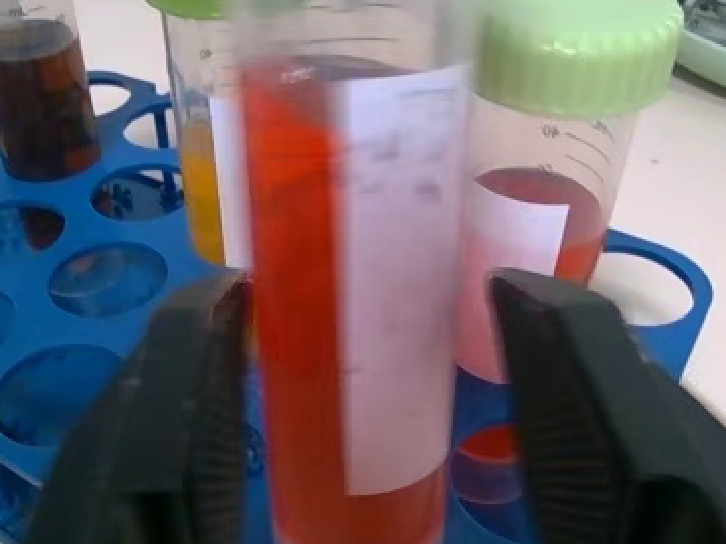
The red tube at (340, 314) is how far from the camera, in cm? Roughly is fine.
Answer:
9 centimeters
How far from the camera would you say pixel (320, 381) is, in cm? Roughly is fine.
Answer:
10 centimeters
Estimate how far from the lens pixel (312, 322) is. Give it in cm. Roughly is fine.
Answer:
10 centimeters
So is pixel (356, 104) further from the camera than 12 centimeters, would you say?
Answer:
no
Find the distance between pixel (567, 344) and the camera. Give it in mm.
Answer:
90 millimeters
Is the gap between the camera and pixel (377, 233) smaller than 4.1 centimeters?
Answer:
no
